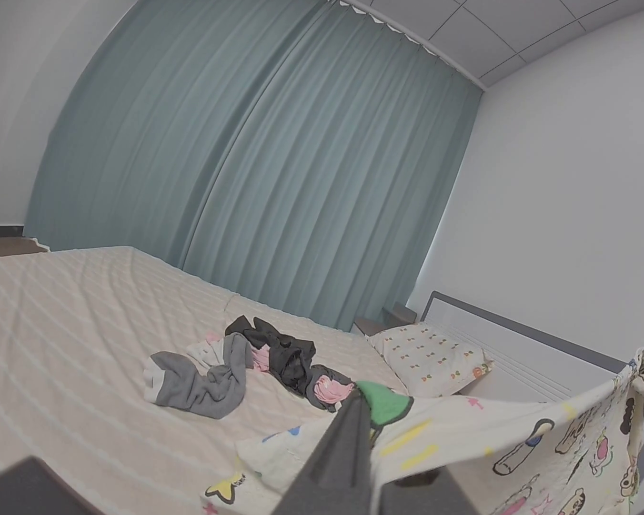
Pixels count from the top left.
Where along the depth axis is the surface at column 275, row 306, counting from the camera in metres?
1.76 metres

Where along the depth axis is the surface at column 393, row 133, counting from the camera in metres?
1.76 metres

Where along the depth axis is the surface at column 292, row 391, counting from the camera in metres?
0.70 metres

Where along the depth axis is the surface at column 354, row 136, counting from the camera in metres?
1.72 metres

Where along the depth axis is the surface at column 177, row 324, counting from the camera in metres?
0.82 metres

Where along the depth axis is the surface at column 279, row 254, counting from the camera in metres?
1.74 metres

